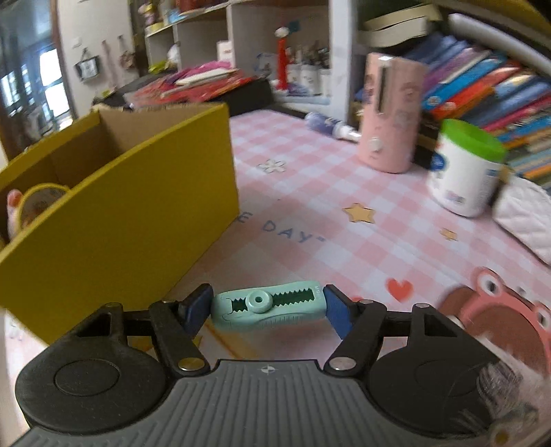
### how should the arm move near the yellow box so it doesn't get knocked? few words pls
slowly, keeping clear of its walls

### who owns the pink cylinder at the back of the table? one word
Unknown

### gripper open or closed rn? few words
closed on a mint-green object

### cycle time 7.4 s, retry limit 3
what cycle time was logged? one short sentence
The cycle time was 7.4 s.

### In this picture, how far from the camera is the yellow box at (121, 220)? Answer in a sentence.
Measured from the camera, the yellow box at (121, 220) is 13.9 cm away.

